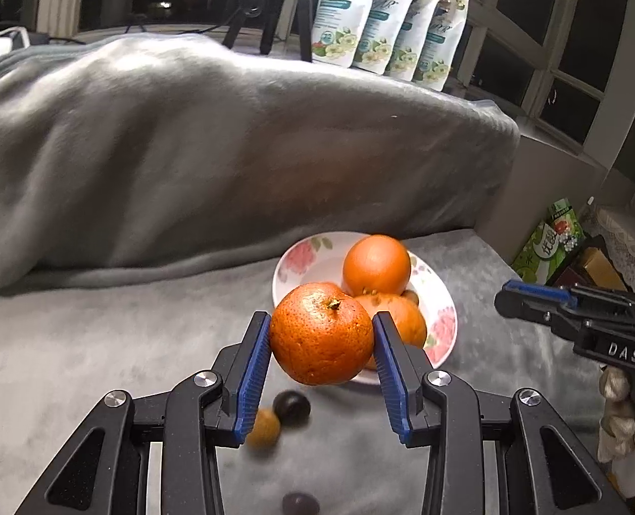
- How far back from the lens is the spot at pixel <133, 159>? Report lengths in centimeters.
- approx. 20.3 cm
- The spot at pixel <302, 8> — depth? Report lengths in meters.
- approx. 0.246 m
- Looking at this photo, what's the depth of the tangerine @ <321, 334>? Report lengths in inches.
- approx. 3.9 in
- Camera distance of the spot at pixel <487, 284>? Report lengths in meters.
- approx. 0.368 m
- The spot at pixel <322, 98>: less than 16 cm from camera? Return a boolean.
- false
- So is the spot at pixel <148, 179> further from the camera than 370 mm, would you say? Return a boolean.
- false
